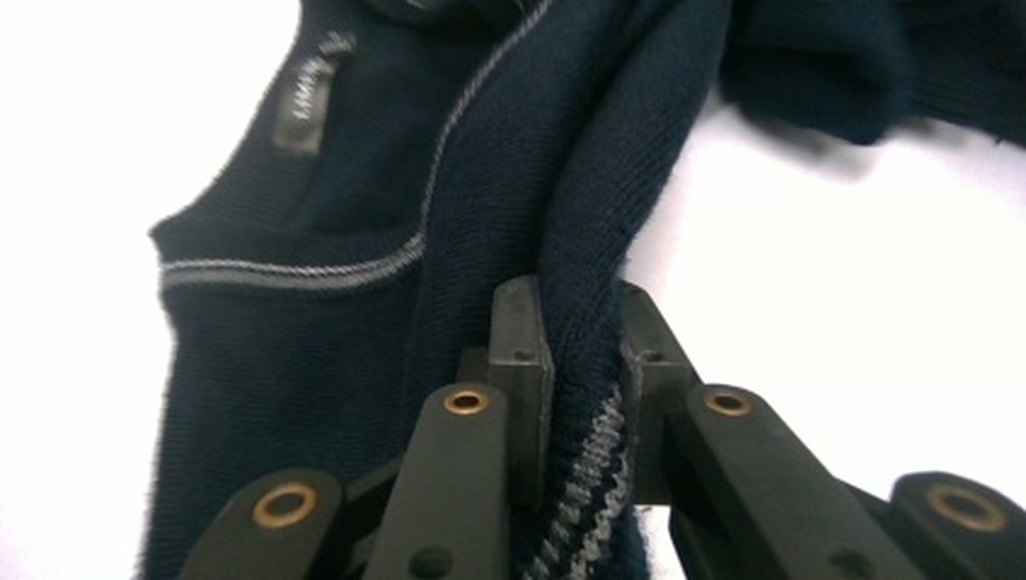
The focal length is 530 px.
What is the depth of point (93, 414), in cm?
13.3
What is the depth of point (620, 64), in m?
0.125
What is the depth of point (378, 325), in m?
0.140
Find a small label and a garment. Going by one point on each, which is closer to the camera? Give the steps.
Small label: at (310, 78), depth ≈ 18.0 cm
Garment: at (480, 175), depth ≈ 11.7 cm
Comparison: 11.7 < 18.0
Closer: garment
